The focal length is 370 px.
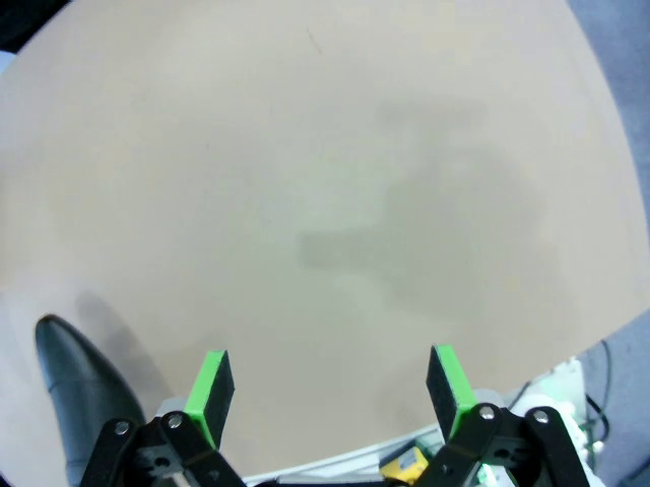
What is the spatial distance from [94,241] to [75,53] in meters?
0.208

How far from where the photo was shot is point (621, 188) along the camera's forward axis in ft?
0.915

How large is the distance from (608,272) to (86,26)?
0.604 meters

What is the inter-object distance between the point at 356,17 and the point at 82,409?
16.76 inches

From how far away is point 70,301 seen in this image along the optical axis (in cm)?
34.5

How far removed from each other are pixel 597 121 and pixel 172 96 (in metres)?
0.400

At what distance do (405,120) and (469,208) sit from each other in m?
0.092

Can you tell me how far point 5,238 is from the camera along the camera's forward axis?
338mm

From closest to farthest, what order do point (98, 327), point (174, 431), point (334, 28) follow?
point (174, 431) < point (334, 28) < point (98, 327)

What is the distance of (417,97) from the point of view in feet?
0.923

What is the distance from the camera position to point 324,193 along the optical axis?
303mm

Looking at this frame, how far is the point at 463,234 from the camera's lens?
30.1 centimetres

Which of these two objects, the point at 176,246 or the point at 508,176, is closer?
the point at 508,176

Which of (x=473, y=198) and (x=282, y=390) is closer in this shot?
(x=473, y=198)

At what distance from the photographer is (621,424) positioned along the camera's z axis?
0.567 meters

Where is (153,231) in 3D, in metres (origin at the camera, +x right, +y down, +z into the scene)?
(-0.160, -0.018, 0.320)

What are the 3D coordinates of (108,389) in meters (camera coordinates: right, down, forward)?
(-0.209, 0.133, 0.295)

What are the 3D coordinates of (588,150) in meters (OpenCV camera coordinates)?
(0.247, -0.094, 0.276)

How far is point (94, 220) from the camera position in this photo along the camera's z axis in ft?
1.060

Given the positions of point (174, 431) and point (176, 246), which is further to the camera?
point (176, 246)

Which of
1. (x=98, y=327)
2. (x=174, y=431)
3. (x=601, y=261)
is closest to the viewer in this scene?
(x=174, y=431)

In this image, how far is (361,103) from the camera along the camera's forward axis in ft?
0.937

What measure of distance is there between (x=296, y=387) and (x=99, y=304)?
227 mm
